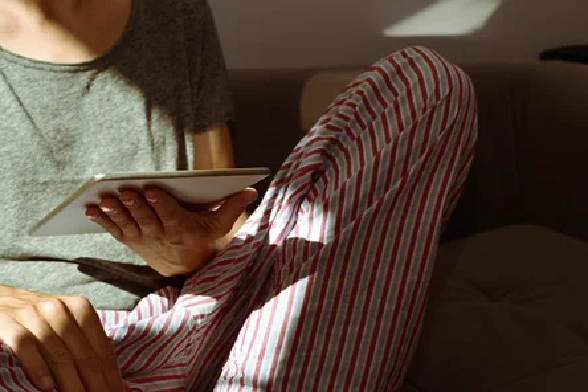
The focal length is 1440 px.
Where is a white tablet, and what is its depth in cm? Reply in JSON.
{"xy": [143, 180], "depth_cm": 126.6}
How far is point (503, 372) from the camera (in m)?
1.506
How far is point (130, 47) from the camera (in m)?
1.591
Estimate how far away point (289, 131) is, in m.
1.841
